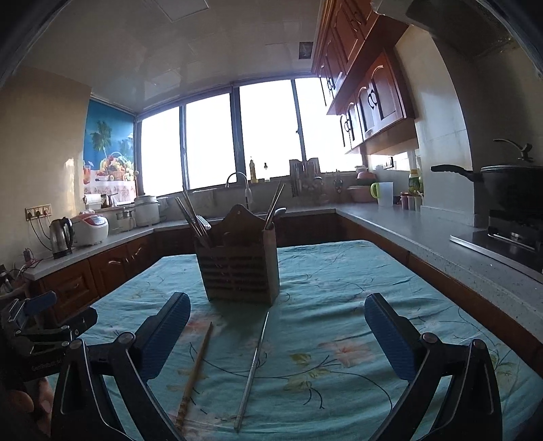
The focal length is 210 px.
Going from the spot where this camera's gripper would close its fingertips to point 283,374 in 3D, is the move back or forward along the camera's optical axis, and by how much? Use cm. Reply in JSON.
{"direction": "forward", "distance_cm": 7.3}

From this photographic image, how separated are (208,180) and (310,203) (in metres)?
1.152

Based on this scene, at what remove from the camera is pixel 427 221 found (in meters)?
0.658

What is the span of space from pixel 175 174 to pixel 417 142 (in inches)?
92.76

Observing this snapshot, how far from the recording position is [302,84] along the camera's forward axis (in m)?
1.895

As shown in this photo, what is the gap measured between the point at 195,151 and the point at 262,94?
99.8 centimetres

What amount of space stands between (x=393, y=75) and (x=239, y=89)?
1.835 m

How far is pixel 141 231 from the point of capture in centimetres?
140.6

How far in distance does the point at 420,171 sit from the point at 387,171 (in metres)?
0.562

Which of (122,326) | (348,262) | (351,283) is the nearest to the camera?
(122,326)

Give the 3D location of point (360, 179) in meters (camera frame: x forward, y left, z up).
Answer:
(1.679, -0.743, 0.468)

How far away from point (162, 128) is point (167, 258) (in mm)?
2139

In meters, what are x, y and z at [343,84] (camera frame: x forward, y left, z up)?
(1.137, -0.475, 1.042)

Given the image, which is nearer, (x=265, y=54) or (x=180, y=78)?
(x=265, y=54)

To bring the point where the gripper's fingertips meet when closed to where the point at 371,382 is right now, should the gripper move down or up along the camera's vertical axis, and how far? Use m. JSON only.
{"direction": "down", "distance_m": 0.123}

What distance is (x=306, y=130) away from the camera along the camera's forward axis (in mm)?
1996

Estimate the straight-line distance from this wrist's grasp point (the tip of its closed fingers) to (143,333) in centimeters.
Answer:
8.5

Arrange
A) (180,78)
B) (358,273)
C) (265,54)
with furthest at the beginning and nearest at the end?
(180,78), (265,54), (358,273)

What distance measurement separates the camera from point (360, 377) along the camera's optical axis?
0.175 meters

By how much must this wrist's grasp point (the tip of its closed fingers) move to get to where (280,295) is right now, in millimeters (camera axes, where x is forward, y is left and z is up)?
(275, -8, -88)

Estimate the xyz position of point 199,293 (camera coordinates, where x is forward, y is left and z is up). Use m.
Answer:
(0.439, 0.173, -0.138)

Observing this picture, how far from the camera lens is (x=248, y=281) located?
371mm

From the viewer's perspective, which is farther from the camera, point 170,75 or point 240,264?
point 170,75

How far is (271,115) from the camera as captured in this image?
1995 mm

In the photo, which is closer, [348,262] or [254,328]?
[254,328]

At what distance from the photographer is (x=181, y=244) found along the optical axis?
1.512m

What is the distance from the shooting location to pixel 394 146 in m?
1.341
